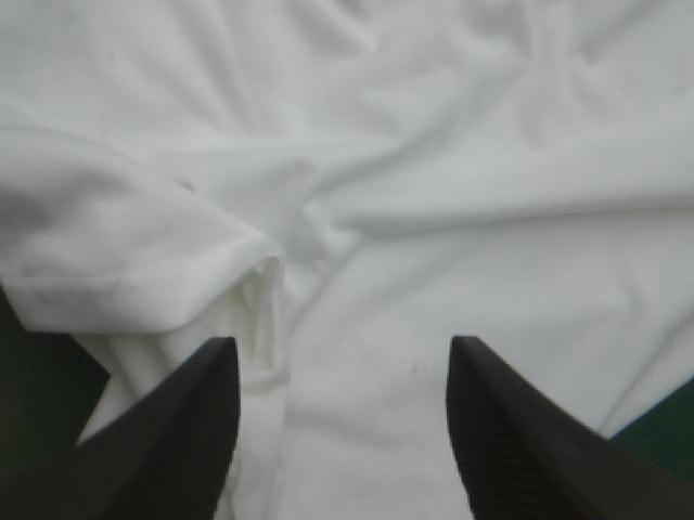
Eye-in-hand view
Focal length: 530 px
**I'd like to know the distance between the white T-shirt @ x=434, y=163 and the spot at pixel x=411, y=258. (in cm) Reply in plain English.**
approx 4.4cm

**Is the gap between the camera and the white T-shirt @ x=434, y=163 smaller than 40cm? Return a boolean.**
true

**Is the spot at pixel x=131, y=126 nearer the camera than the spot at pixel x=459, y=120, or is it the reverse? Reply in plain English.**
The spot at pixel x=131, y=126 is closer.

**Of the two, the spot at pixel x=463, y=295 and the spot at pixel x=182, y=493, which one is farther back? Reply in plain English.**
It's the spot at pixel x=463, y=295.

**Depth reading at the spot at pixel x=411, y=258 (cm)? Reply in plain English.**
The camera is 24.1cm from the spot at pixel x=411, y=258.

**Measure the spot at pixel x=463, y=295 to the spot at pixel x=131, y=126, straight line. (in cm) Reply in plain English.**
Estimated: 15.9cm.

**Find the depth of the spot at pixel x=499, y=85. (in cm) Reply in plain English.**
Around 24.6cm.

